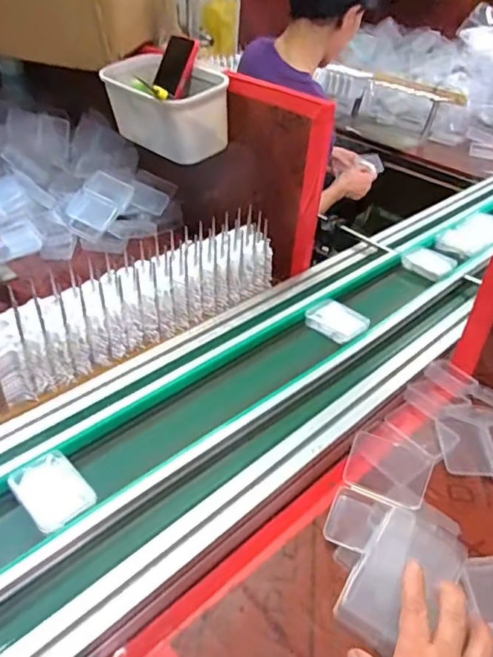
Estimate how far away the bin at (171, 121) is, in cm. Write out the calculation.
Edge pixels: (100, 79), (228, 79)
True size ≈ 23.0 cm
Apparent size = 228 - 100 = 128 px
Focal length ≈ 530 px
Depth = focal length · true size / apparent size = 530 · 23.0 / 128 = 95.2 cm
